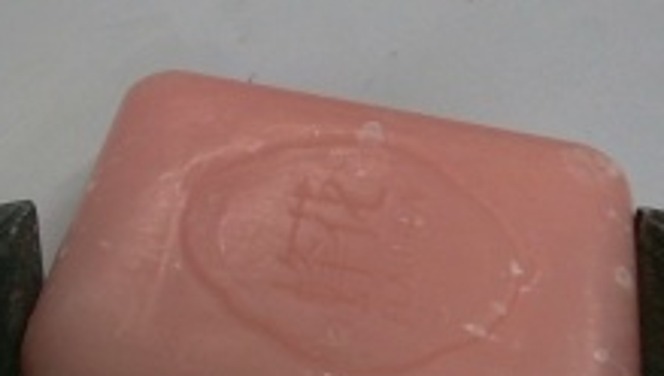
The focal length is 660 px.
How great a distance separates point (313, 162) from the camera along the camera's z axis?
8.4 cm

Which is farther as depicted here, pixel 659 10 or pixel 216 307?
pixel 659 10

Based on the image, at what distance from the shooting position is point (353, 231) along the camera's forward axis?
80 mm

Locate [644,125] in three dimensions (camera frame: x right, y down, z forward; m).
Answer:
(0.061, -0.012, 0.136)

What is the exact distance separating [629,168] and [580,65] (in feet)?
0.082

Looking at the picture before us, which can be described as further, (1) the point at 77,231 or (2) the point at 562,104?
(2) the point at 562,104

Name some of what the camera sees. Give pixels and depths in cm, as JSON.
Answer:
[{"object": "pink rectangular soap bar", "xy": [350, 295], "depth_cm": 7.6}]

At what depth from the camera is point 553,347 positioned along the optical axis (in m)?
0.077

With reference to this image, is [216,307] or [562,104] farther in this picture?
[562,104]

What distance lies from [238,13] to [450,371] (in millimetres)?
94

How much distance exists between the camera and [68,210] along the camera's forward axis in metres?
0.114

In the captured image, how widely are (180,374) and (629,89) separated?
0.111 metres

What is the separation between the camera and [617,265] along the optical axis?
8.4 cm

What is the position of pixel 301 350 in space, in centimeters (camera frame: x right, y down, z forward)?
(-0.4, 1.8, 7.3)

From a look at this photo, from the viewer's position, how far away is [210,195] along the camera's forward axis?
8.1 centimetres

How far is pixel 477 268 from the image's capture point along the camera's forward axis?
3.15 inches

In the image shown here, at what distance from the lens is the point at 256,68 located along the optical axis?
0.438ft

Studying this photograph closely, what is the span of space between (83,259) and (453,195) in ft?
0.151
